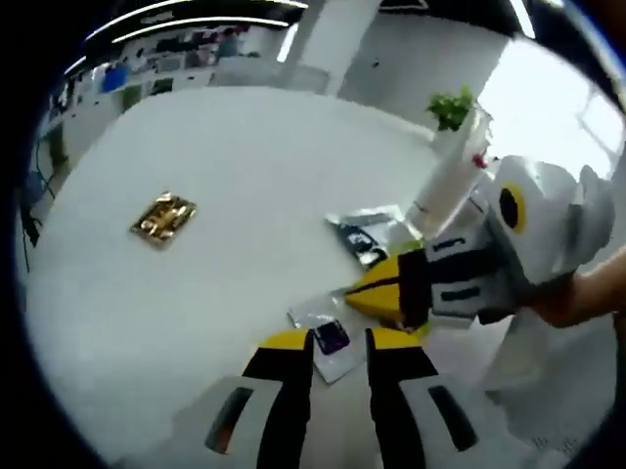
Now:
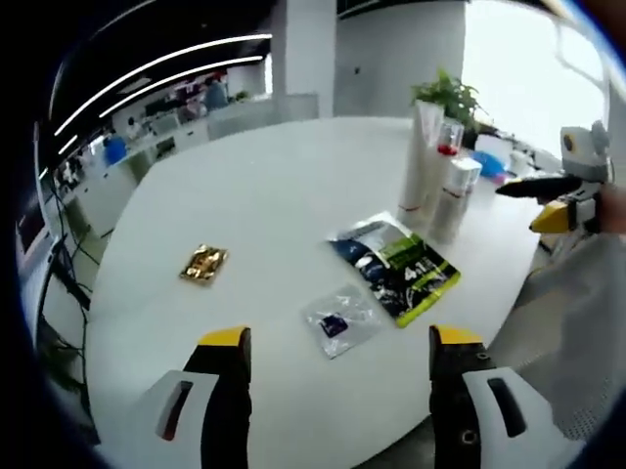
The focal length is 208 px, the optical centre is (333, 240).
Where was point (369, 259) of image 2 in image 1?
[375, 255]
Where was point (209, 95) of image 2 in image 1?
[223, 46]
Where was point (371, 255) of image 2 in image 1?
[378, 251]
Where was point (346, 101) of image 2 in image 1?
[355, 88]
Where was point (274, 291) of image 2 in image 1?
[250, 275]
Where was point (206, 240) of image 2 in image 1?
[175, 188]
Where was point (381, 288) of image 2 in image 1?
hidden
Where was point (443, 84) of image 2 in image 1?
[463, 102]
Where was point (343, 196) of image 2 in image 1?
[349, 176]
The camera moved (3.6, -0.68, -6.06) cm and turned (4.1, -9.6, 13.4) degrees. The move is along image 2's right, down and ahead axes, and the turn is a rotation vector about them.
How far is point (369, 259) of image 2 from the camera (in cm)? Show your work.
Match in image 1: (375, 255)
Lens distortion: small
With the camera's turn undone = (375, 255) rotated by (-4.1, 9.6, -13.4) degrees = (417, 256)
Disparity in x = 417 - 369 = 48 px
Pixels from centre = 417 - 333 = 84 px
Depth = (focal length * move right - pixels from centre * move ahead) / disparity = (208 * 3.6 - 84 * (-6.06)) / 48 = (748.8 - (-509.04)) / 48 = 1257.84 / 48 = 26.2 cm
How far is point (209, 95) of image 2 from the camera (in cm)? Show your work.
Match in image 1: (223, 46)
Lens distortion: too large to triangulate
Depth by eye ~ 252.0 cm
